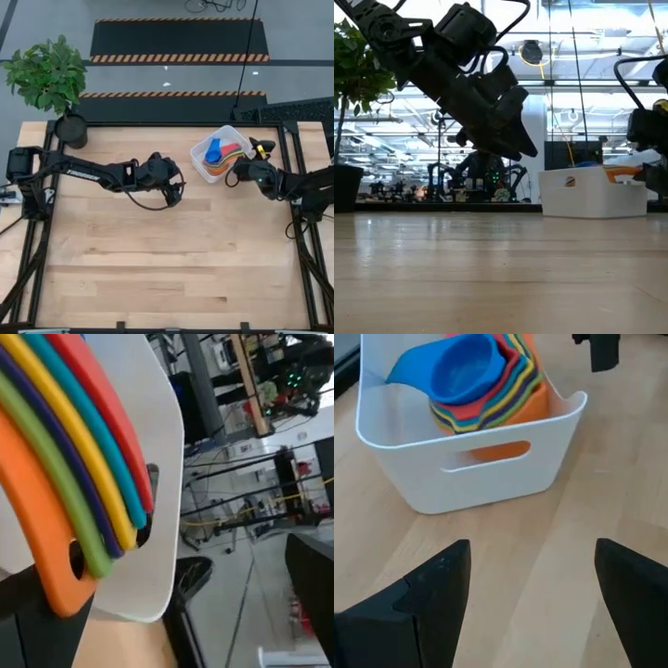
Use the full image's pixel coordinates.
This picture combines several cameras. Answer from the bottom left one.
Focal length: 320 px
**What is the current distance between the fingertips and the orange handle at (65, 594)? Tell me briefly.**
approx 0.050 m

